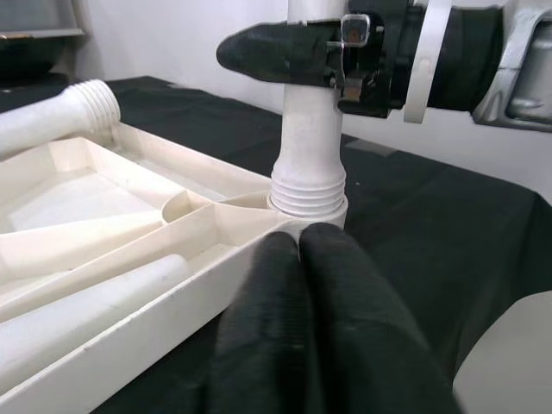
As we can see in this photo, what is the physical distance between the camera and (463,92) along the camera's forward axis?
17.1cm

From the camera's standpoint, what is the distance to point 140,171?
0.305m

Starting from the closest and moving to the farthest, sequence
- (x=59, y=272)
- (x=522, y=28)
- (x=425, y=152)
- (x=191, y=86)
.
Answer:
(x=522, y=28)
(x=59, y=272)
(x=425, y=152)
(x=191, y=86)

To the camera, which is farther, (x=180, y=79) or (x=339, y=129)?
(x=180, y=79)

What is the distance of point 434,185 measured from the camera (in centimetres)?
35.2

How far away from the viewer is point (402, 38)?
0.164 metres

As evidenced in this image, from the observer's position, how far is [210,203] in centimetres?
24.9

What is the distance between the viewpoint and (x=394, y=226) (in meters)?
0.288

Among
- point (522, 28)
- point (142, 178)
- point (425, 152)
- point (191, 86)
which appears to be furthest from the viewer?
point (191, 86)

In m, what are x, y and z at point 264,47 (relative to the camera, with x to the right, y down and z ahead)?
(-0.009, -0.081, 0.179)

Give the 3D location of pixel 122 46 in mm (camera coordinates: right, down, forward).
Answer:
(-387, -386, 850)

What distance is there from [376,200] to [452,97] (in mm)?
159

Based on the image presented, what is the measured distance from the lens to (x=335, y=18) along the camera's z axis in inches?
6.83

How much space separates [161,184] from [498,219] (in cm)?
28.5

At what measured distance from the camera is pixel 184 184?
334mm

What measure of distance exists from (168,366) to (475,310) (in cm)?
19.0

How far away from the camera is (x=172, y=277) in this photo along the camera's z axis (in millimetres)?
187

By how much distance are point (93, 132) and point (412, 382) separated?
40.5cm

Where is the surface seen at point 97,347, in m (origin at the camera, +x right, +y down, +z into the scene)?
(-0.077, 0.060, 0.147)

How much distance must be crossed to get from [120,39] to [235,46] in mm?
818

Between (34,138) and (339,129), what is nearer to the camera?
(339,129)

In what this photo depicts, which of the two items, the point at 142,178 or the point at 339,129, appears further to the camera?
the point at 142,178

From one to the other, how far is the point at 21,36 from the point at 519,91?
1107 mm
